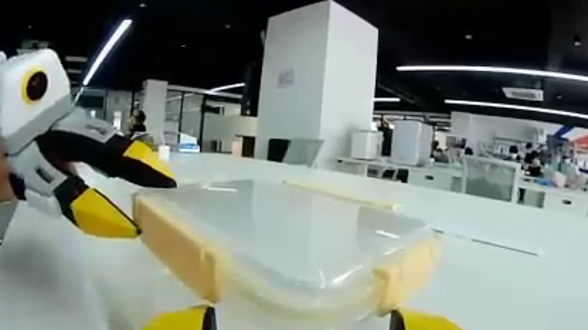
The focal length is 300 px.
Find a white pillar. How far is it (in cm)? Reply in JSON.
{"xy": [318, 85], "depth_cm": 306.6}
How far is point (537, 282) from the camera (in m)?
0.247
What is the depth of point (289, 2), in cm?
321.0
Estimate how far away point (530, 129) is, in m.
4.793
